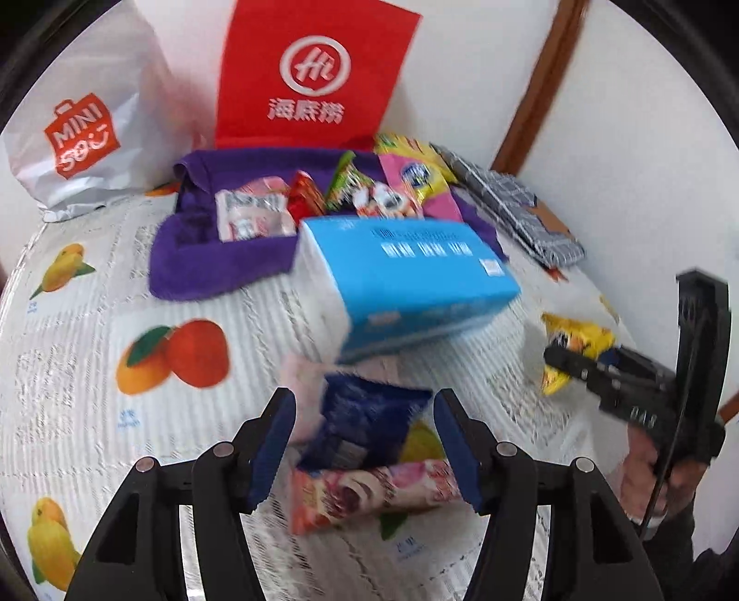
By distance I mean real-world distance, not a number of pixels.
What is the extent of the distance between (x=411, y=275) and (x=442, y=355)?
0.077 metres

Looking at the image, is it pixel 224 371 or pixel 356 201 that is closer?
pixel 224 371

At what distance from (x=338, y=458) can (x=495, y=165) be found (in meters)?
0.795

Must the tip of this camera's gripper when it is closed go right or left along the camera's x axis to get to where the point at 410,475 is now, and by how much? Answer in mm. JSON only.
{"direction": "right", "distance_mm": 22}

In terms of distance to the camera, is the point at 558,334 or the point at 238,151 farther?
the point at 238,151

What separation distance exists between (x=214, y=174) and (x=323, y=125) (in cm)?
15.3

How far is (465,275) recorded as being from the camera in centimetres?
18.2

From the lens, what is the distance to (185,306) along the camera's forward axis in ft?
0.567

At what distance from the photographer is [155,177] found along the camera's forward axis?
23.7 centimetres

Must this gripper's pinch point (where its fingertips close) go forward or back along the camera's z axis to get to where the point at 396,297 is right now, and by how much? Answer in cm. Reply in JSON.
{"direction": "forward", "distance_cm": 2.1}

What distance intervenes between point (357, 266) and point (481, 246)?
0.120 m

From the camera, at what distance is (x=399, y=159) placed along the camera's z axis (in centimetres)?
30.7

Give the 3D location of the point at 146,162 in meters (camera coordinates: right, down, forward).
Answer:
(-0.246, -0.179, 0.210)

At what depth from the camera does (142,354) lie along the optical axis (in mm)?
142

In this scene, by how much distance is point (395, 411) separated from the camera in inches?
4.87

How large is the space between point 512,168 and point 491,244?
520mm

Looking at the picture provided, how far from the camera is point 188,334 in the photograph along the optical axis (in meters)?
0.162

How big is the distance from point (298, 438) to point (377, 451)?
4.4 cm

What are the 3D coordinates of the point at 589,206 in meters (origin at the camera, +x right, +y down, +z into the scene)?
(0.515, -0.262, 0.460)

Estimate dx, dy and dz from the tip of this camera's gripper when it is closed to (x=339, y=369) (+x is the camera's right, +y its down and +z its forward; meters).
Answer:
(-0.014, -0.007, 0.028)

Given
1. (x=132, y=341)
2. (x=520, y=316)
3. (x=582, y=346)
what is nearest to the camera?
(x=132, y=341)

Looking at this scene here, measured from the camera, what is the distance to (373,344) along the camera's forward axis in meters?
0.165

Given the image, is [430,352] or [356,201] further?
[356,201]

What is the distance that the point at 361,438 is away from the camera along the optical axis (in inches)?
4.85

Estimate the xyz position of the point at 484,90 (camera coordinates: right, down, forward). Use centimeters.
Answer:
(27.2, -52.4, 44.3)

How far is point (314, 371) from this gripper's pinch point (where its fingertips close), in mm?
39

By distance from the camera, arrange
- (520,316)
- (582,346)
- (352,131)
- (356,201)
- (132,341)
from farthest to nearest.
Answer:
(352,131), (520,316), (356,201), (582,346), (132,341)
